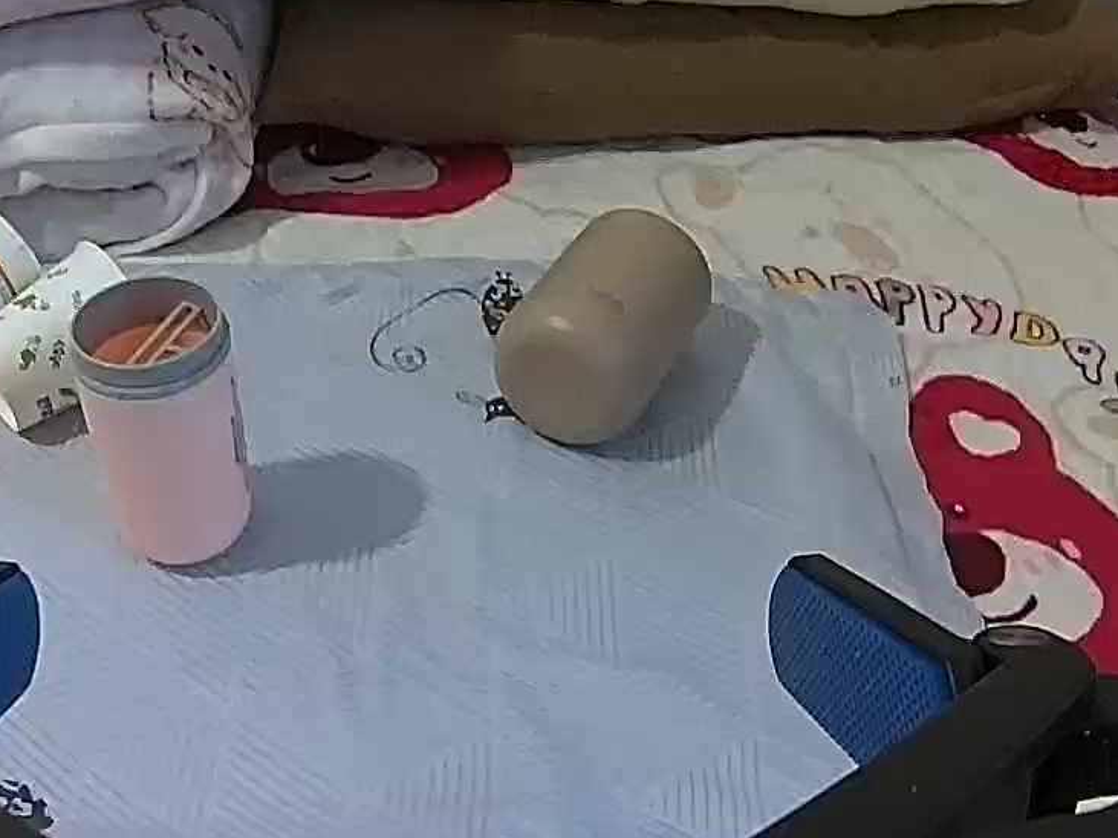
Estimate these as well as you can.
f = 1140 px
1. To place the pink cup at the blue cloth near <474, 655>, which direction across the image would it travel, left or right?
[A] left
[B] right
B
2. Is the pink cup too wide to fit in a gripper that opens to 8cm?
[A] No
[B] Yes
A
3. is the pink cup down or up from the blue cloth near <474, 655> in the frame
[A] up
[B] down
A
